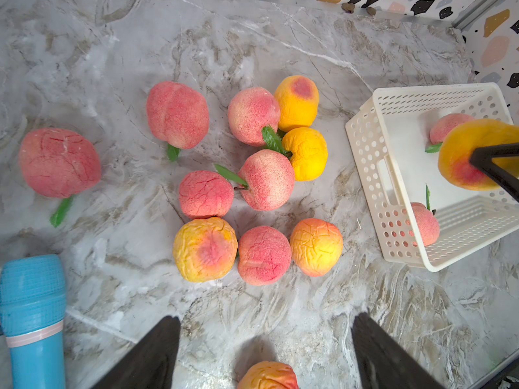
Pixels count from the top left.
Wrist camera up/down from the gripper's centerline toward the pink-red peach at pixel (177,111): up
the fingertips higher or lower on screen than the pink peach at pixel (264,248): lower
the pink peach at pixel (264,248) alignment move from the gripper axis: left: 0.2 cm, then down: 6.6 cm
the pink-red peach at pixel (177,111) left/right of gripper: left
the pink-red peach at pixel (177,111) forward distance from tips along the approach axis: 19.2 cm
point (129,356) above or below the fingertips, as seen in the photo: below
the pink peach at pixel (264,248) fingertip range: 14.9 cm
